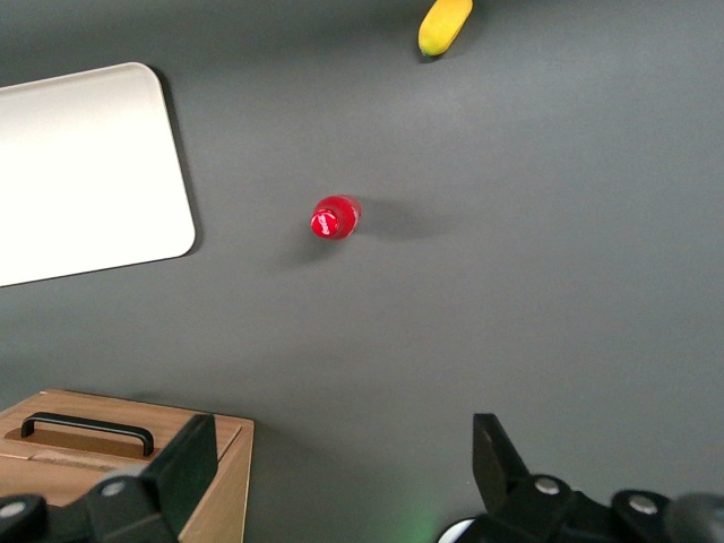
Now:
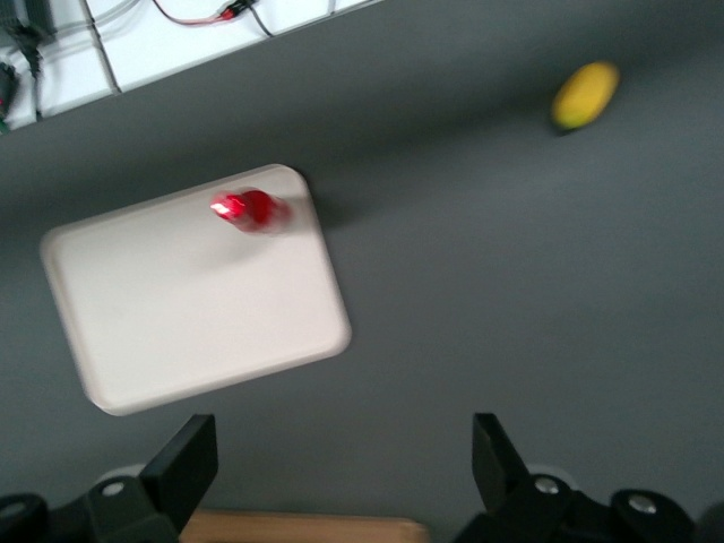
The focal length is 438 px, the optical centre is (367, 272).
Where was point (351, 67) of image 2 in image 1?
out of view
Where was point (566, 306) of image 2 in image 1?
[413, 237]
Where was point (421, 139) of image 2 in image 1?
[281, 51]
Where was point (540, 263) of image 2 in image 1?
[391, 191]
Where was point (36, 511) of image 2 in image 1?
on the gripper
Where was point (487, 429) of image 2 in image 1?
on the gripper
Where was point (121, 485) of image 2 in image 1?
on the gripper
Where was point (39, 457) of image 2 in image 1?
out of view
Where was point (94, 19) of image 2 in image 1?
out of view
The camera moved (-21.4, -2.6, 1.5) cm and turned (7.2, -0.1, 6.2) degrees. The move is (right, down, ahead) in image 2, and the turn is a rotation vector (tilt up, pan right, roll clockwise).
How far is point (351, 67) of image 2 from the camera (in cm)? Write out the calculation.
Match in image 1: out of view, so can't triangulate
Depth ≈ 58.7 cm
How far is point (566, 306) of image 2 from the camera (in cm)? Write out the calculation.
Match in image 1: (413, 237)
Lens distortion: small
Without the rotation = (413, 237) rotated by (-7.2, 0.1, -6.2) degrees = (413, 287)
Disparity in x = 413 - 566 = -153 px
Pixels from centre = 413 - 367 = 46 px
Depth = (focal length × move right - pixels from centre × move ahead) / disparity = (438 × (-21.4) - 46 × 1.5) / (-153) = (-9373.2 - 69) / (-153) = -9442.2 / (-153) = 61.7 cm
